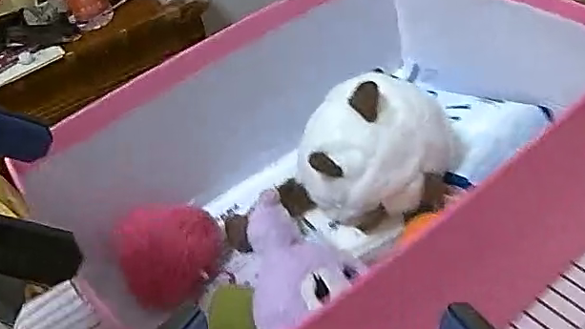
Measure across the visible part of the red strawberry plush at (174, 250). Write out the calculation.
Actual size ≈ 6.4 cm
Edge pixels: (121, 277), (222, 226)
Size in pixels = √((222 − 121)² + (277 − 226)²) = 113 px
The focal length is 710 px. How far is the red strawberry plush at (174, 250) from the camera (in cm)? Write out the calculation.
Depth = focal length × actual size / size in pixels = 710 × 6.4 / 113 = 40.2 cm
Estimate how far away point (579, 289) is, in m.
0.356
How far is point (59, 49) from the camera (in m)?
1.030
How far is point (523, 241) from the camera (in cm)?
30.7
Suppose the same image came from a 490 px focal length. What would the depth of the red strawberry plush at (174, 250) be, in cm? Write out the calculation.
Depth = focal length × actual size / size in pixels = 490 × 6.4 / 113 = 27.8 cm
